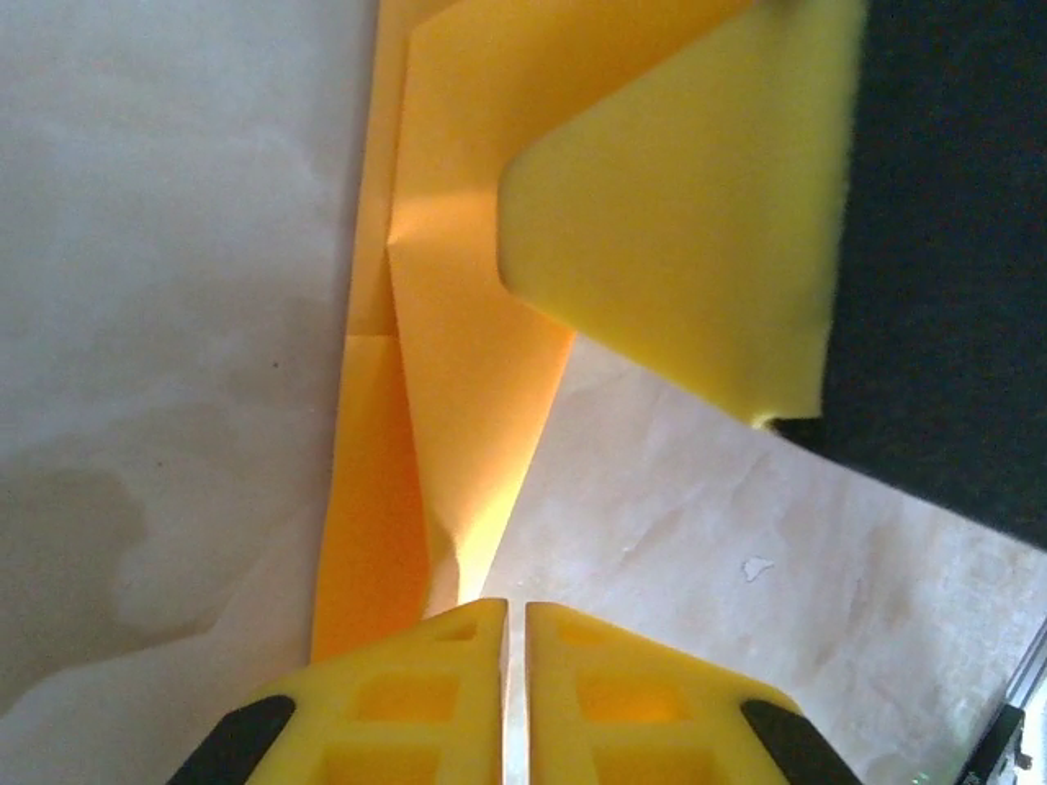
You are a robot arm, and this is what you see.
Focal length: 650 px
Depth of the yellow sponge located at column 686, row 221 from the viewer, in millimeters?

About 53 mm

